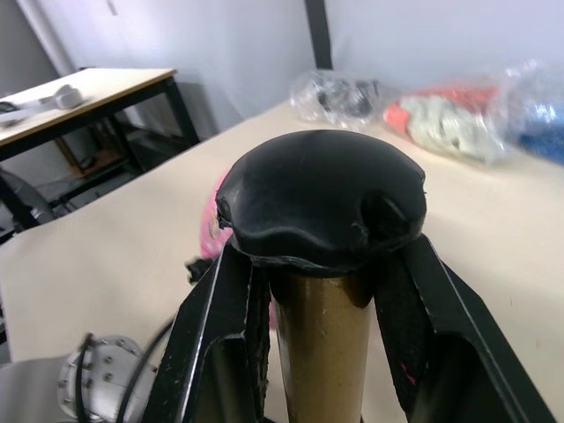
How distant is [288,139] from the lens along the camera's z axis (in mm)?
76

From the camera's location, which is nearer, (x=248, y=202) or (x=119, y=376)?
(x=248, y=202)

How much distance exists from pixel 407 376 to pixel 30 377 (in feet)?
0.93

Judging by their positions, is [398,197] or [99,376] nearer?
[398,197]

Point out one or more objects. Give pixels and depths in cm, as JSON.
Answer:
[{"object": "handle", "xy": [322, 194], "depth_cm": 6.3}, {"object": "barrel", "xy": [322, 352], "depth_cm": 9.1}]

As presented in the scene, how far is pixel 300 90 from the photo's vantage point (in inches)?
29.63

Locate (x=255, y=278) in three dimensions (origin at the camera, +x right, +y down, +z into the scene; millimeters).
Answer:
(-6, 13, 66)

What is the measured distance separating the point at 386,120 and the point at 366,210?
0.60m

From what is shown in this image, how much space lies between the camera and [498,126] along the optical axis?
462 millimetres

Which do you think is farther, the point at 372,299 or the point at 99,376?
the point at 99,376

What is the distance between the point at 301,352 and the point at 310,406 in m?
0.03

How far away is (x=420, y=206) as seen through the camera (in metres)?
0.07

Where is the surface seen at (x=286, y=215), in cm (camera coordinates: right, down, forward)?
(0.1, 0.1, 6.1)

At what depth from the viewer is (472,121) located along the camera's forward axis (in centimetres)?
48.1

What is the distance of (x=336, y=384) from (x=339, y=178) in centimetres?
6.5

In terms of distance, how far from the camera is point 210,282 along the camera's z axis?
0.07 m

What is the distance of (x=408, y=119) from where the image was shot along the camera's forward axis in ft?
1.84

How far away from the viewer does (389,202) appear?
64mm
